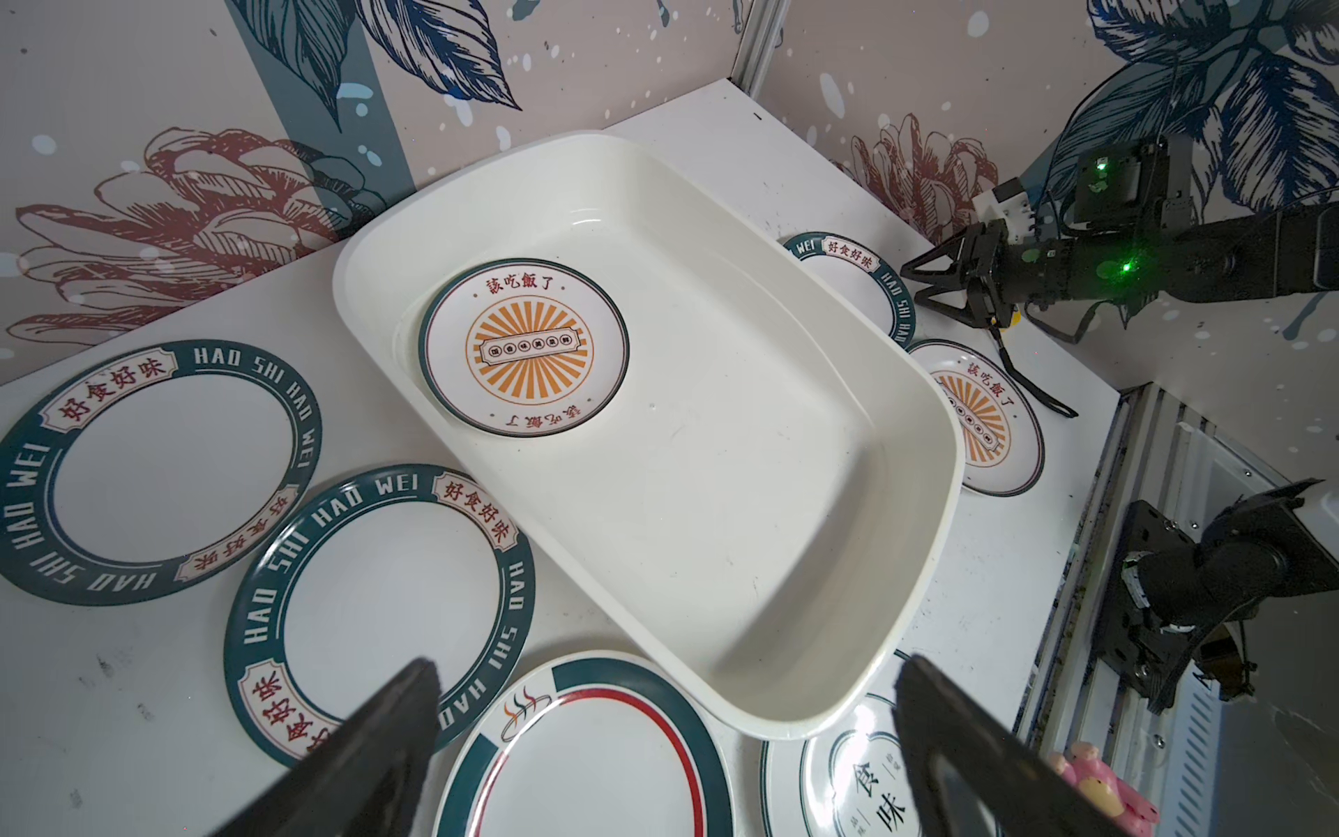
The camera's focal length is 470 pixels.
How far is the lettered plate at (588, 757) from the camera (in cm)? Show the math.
True size ≈ 15.9 cm
Edges: (465, 744), (715, 744)
Apparent size = 715 − 465 = 250 px
Depth = focal length × true size / apparent size = 470 × 15.9 / 250 = 29.9 cm
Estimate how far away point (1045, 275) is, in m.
0.457
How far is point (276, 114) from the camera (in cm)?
36.8
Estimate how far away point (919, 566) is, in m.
0.335
